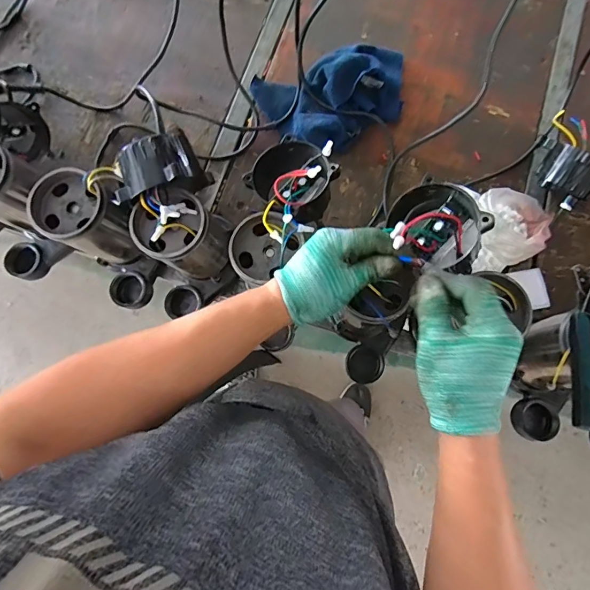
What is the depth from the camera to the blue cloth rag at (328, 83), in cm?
70.5
